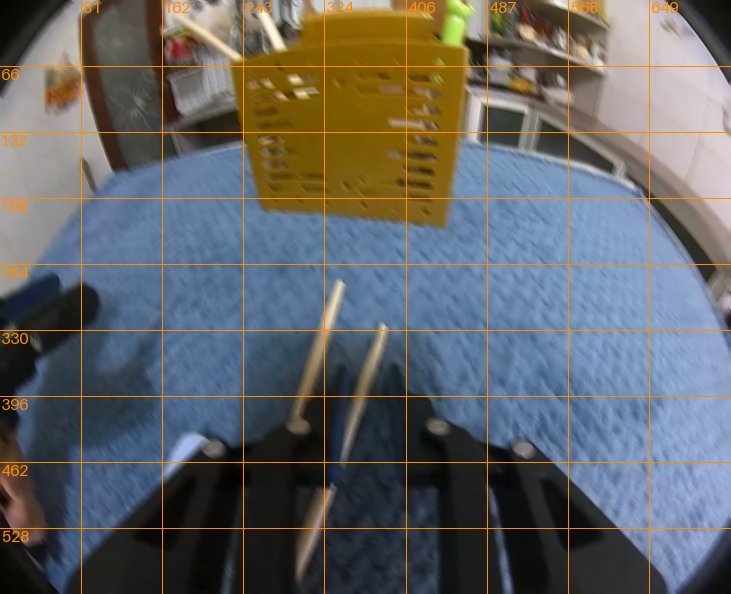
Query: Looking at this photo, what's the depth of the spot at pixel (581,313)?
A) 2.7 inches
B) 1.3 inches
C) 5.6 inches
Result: C
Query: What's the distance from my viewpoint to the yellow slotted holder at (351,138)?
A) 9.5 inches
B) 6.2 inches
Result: B
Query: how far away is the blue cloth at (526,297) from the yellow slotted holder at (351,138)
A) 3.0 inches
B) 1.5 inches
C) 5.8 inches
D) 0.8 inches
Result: C
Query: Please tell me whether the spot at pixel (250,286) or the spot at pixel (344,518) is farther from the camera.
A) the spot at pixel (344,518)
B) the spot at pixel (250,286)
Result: B
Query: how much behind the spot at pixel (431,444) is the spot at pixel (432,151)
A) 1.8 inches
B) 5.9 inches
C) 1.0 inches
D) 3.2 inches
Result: D
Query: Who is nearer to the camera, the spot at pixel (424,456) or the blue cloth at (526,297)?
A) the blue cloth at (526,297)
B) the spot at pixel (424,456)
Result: B
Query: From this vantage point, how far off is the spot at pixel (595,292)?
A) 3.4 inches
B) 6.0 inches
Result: B
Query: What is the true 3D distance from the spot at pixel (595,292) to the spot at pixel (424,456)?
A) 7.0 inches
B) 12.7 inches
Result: A
